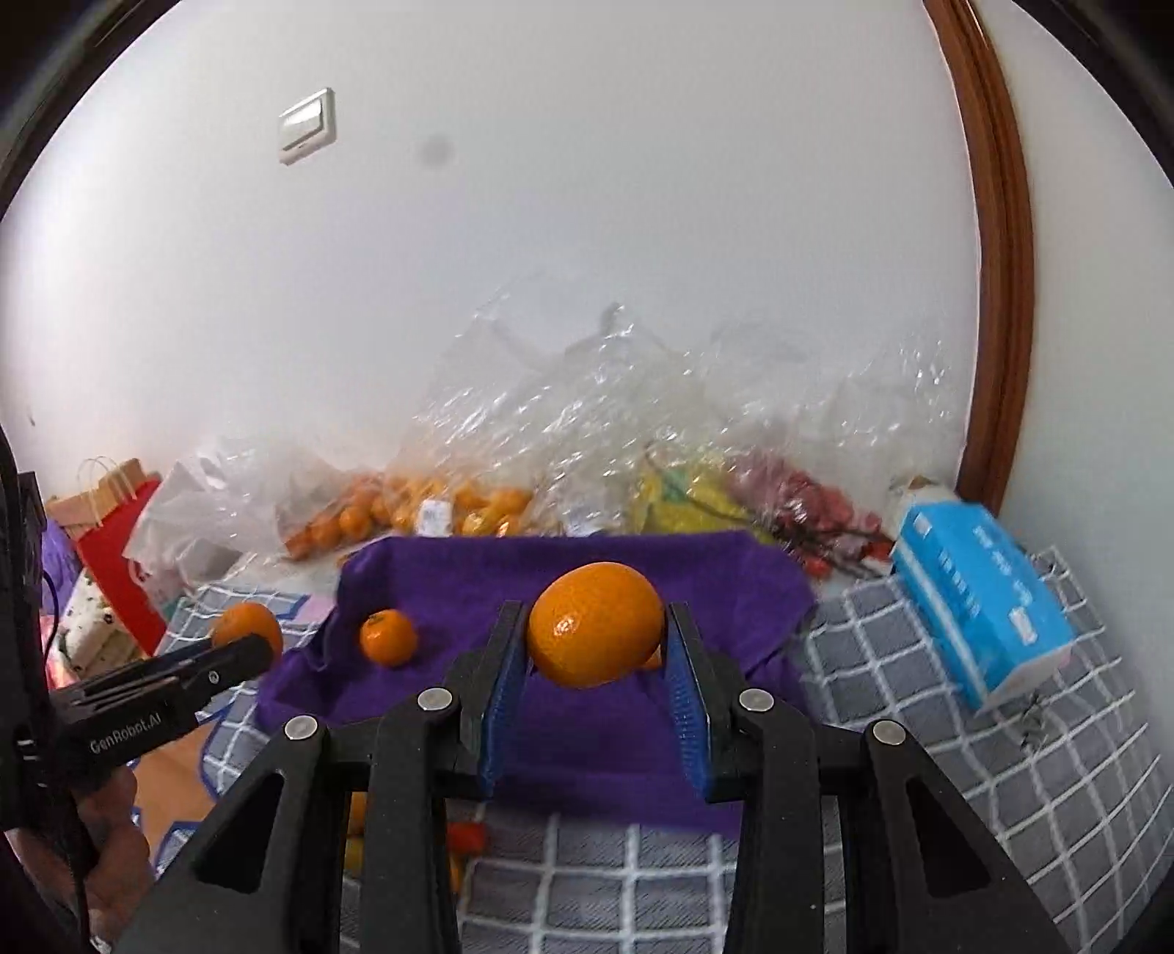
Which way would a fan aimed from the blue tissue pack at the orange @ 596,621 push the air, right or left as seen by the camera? left
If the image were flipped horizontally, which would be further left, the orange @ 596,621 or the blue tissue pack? the blue tissue pack
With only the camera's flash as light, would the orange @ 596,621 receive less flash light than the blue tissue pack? no
